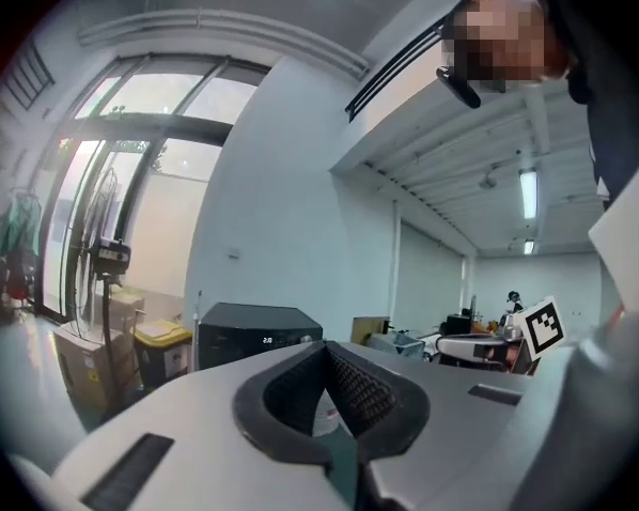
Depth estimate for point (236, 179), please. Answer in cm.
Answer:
136.4
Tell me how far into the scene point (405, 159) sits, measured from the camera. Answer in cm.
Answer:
170.8
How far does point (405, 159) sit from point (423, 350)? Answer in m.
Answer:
2.358
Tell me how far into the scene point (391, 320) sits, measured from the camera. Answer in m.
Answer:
2.093
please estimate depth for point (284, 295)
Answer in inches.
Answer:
59.1
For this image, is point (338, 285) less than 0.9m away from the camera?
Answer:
no
